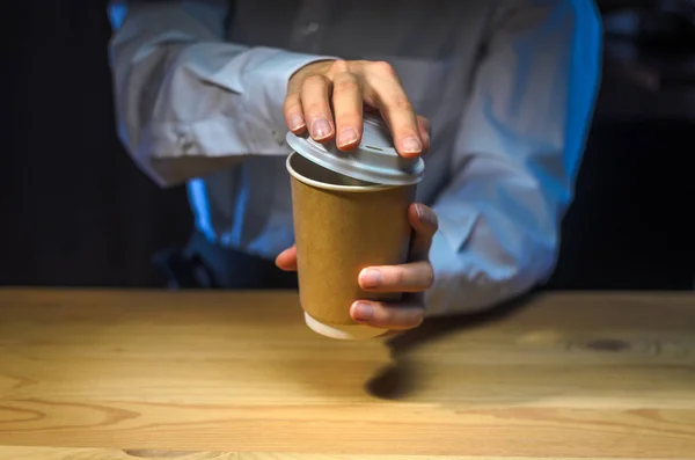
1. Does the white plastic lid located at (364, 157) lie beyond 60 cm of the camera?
yes
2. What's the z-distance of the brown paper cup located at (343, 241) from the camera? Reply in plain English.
It's roughly 84.9 cm from the lens.
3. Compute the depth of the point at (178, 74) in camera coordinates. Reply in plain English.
It's about 112.2 cm away.
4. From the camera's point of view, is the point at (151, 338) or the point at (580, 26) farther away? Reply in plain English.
The point at (580, 26) is further.
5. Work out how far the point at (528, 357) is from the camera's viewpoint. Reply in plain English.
It's about 100.0 cm away.
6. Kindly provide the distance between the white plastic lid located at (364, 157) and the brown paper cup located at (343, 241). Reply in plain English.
Best guess: 6.2 cm.
